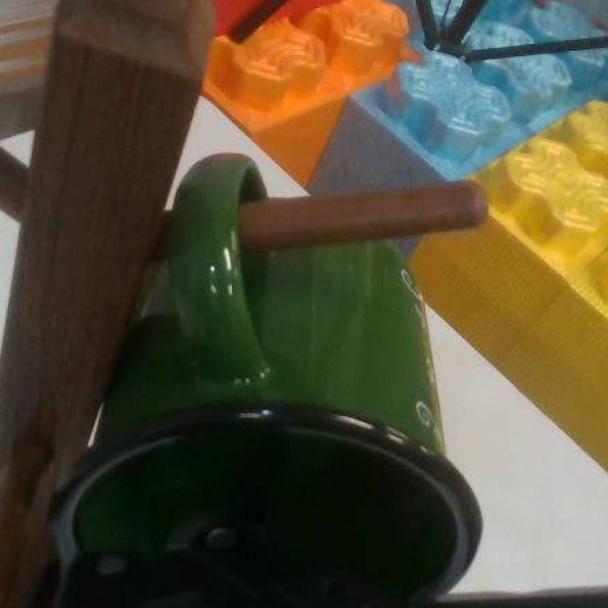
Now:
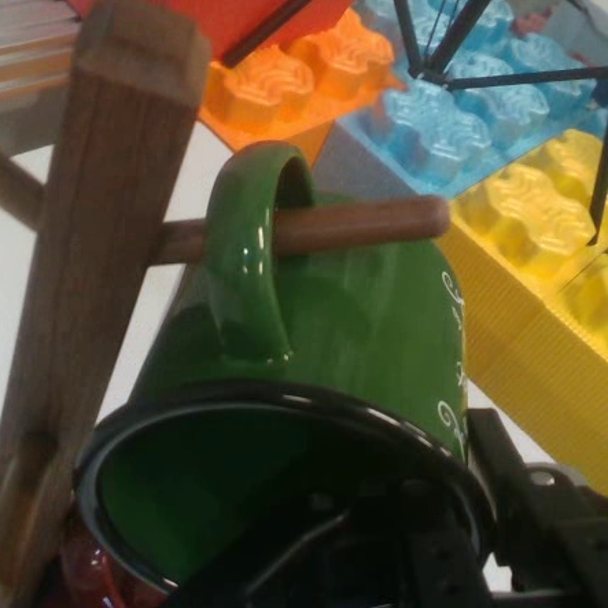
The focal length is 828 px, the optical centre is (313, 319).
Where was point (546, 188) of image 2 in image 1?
[570, 163]
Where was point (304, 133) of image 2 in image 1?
[317, 110]
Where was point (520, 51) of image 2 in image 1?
[541, 20]
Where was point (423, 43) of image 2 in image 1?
[439, 13]
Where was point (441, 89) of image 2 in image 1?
[458, 61]
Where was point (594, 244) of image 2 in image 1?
out of view
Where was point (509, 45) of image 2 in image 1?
[530, 15]
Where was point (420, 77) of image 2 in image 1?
[437, 49]
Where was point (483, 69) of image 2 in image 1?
[503, 39]
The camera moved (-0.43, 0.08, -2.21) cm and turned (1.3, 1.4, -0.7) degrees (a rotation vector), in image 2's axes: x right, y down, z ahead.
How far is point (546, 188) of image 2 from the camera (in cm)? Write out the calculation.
In image 1: (570, 163)
Lens distortion: small
Without the rotation = (570, 163) rotated by (-1.3, -1.4, 0.7) degrees = (549, 186)
Shift in x = 549 − 546 = 3 px, too small to triangulate
Depth ≈ 92.7 cm
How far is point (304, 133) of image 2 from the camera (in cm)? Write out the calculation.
In image 1: (317, 110)
Lens distortion: small
Without the rotation = (317, 110) rotated by (-1.3, -1.4, 0.7) degrees = (299, 130)
Shift in x = 299 − 304 = -5 px, too small to triangulate
Depth ≈ 88.0 cm
